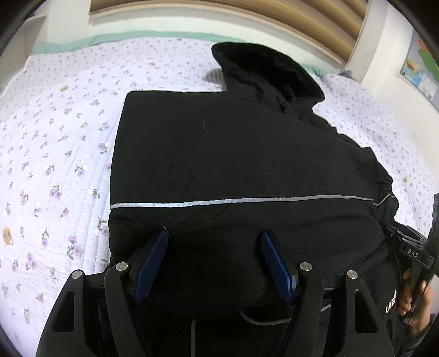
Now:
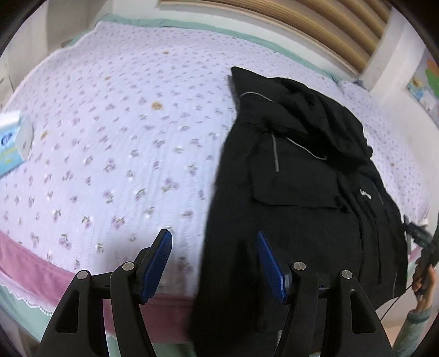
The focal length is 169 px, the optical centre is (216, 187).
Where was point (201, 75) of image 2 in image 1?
[82, 125]
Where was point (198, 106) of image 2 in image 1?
[43, 235]
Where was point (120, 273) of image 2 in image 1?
on the gripper
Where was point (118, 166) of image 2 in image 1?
out of view
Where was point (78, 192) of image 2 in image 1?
out of view
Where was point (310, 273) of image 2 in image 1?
on the gripper
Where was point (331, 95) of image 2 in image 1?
hidden
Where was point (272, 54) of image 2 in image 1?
hidden
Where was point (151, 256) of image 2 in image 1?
on the gripper
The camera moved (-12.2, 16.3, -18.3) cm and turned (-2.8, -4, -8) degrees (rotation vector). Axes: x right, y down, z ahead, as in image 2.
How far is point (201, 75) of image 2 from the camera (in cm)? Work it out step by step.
Match in image 1: (82, 125)
Lens distortion: too large to triangulate
Depth ≈ 35.8 cm
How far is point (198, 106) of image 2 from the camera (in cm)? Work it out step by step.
Match in image 1: (43, 235)
Lens distortion: too large to triangulate
Depth ≈ 28.1 cm
